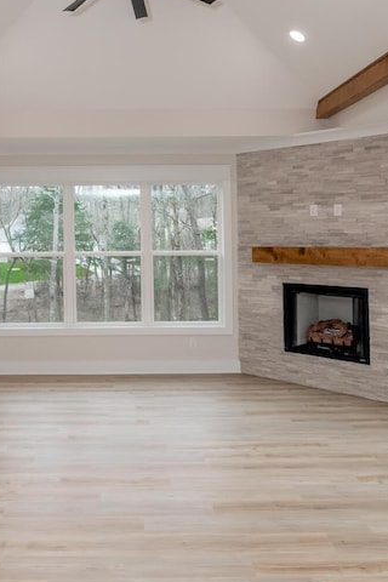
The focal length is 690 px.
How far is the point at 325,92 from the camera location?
20.4 ft

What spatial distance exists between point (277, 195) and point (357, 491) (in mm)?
3366

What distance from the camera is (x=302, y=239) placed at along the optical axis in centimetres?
692

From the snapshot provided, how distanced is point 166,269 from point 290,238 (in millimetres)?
1384

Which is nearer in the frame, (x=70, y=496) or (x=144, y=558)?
(x=144, y=558)

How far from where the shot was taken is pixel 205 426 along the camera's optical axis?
18.5 ft

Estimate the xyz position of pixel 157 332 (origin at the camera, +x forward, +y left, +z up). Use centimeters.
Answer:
(748, 40, -42)

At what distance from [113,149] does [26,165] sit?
0.95 metres

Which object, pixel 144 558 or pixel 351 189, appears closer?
pixel 144 558

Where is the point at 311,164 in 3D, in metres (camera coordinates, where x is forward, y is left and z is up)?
(6.76, -1.13, 1.24)

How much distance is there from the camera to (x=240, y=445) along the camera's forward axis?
5215mm

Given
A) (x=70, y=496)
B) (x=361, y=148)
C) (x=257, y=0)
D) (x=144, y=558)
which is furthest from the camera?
(x=361, y=148)

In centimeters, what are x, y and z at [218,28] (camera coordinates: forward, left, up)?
(557, -22, 218)

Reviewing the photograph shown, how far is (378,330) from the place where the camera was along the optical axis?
652 centimetres

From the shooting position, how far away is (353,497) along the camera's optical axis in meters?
4.35

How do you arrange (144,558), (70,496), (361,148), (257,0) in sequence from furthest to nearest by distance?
(361,148) → (257,0) → (70,496) → (144,558)

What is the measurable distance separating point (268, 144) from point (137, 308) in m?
2.22

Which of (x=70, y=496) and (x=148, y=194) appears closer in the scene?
(x=70, y=496)

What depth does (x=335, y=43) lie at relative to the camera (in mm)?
5071

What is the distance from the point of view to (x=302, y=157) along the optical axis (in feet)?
22.3

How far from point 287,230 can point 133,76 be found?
7.23 ft

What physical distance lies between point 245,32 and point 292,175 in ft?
5.59

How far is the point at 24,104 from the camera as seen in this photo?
243 inches
